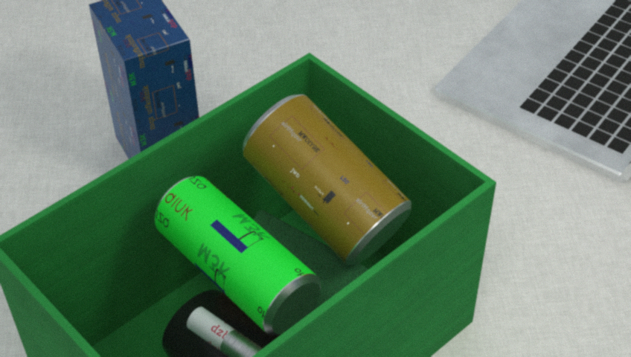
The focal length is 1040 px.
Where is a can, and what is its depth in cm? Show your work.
Location: (237, 254)
Opposite edges: (211, 280), (261, 227)
Size in the image = √((261 − 211)² + (280 − 227)²) = 73 px
Real size ≈ 5.2 cm
Distance = focal length × real size ÷ size in the image = 1040 × 5.2 ÷ 73 = 74.1 cm
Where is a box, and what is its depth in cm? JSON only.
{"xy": [144, 71], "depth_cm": 87.6}
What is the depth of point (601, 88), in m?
1.053
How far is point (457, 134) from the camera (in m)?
1.027
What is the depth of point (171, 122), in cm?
93.0
